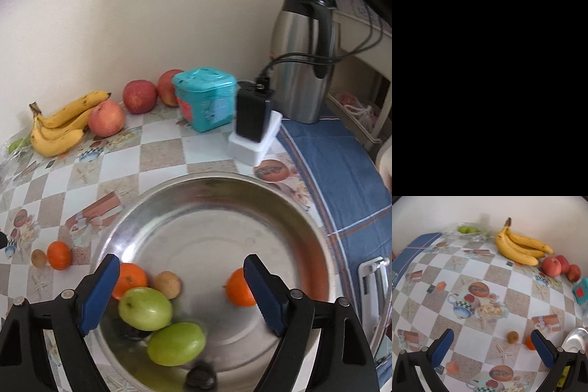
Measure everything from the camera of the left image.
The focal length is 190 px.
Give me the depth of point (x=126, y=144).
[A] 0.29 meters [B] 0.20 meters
A
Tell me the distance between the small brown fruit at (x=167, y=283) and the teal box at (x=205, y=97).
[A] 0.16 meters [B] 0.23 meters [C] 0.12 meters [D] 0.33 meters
B
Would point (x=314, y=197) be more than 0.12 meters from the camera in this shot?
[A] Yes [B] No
A
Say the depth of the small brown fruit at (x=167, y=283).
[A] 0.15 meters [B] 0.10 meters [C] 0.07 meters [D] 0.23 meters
A
